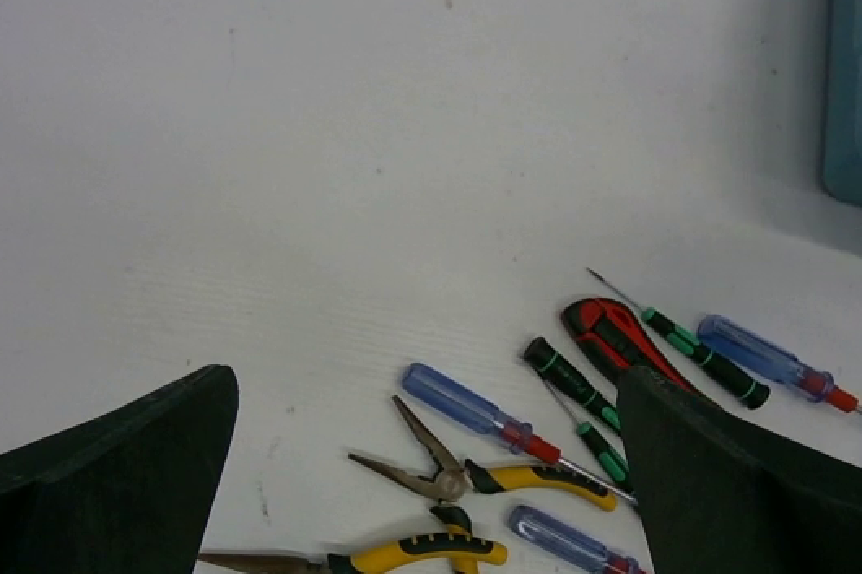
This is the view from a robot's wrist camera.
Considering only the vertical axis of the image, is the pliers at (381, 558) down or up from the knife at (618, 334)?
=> Down
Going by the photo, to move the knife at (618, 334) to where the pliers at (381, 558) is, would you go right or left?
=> Left
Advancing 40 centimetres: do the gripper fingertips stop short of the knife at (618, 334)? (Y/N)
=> N
